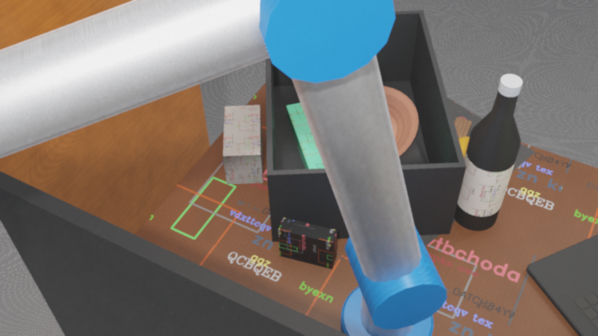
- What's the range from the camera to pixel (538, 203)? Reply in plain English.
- 47.2 in from the camera.
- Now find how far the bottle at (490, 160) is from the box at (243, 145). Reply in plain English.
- Approximately 16.6 in.
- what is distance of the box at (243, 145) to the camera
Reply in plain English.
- I'd say 47.2 in.
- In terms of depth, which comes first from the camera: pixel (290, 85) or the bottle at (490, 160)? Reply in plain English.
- The bottle at (490, 160), it seems.
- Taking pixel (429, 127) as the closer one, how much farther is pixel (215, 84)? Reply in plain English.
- I'd say 63.7 in.
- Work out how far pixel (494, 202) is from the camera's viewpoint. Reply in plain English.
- 43.6 in, roughly.
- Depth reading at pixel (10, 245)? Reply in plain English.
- Estimated at 91.6 in.
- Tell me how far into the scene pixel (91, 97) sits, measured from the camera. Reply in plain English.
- The camera is 20.9 in from pixel (91, 97).
